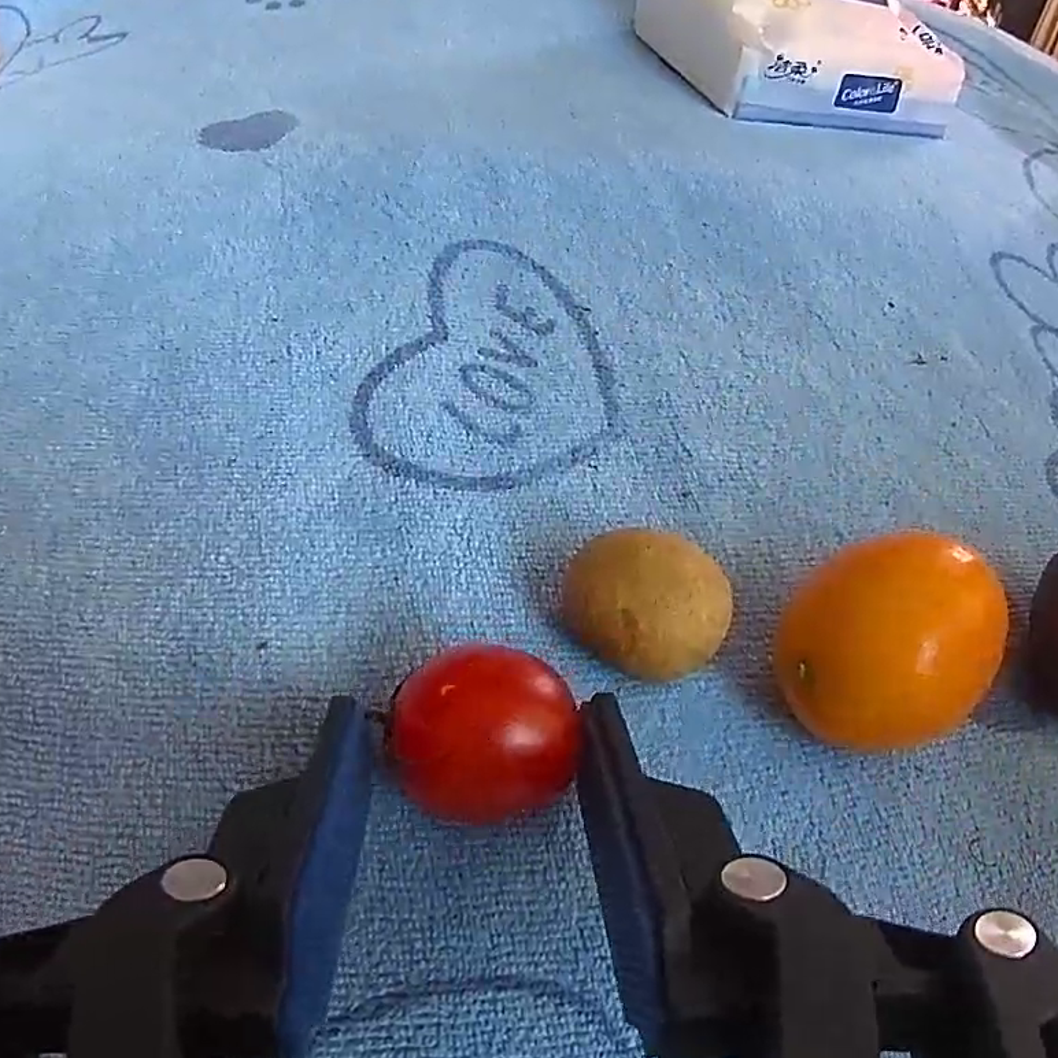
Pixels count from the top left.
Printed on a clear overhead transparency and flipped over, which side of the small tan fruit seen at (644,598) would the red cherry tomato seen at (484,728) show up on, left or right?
Right.
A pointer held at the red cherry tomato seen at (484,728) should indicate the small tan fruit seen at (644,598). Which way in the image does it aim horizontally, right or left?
Right.
